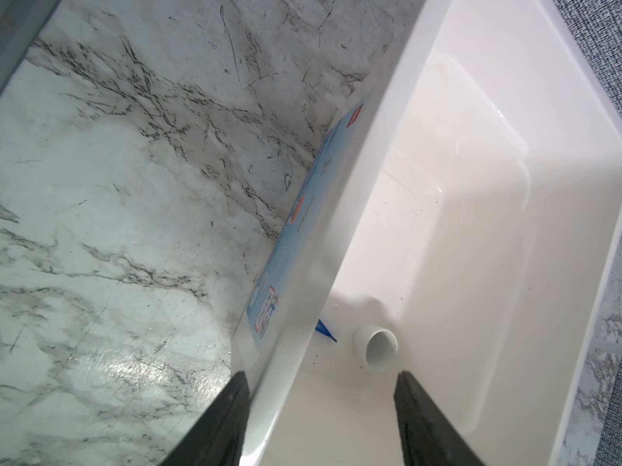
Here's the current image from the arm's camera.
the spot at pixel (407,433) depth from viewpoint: 78 mm.
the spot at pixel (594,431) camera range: 557 mm.
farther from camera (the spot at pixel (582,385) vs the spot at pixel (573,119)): The spot at pixel (582,385).
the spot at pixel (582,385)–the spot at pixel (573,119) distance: 639 mm.
